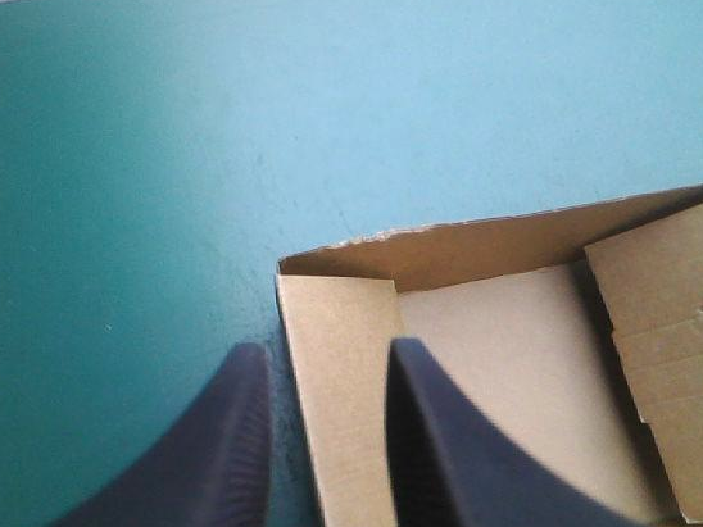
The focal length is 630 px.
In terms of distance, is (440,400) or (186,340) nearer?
(440,400)

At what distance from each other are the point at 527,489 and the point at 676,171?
0.484 metres

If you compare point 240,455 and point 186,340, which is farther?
point 186,340

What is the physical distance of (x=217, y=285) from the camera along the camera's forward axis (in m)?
0.438

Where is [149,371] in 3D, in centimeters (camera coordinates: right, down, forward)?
(-13.3, 7.1, 42.0)

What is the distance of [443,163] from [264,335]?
18.5 cm

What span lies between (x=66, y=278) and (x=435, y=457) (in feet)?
1.309

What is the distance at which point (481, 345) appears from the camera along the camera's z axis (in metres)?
0.426

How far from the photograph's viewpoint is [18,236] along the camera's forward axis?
0.427 metres

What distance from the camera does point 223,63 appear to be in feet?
1.570

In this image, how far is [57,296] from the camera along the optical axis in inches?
16.59

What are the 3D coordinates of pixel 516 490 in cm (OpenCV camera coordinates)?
(1.8, 2.5, 7.3)

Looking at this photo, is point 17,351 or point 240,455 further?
point 17,351

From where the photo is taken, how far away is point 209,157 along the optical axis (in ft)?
1.496

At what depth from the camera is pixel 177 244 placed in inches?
17.36

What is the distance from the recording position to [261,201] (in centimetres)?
45.4

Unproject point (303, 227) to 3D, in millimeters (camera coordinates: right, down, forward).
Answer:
(-35, -26, 453)

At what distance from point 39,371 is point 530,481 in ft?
1.325

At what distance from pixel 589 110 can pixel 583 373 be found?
0.209 meters

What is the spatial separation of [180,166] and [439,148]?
0.637 ft

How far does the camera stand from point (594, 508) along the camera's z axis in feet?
0.231
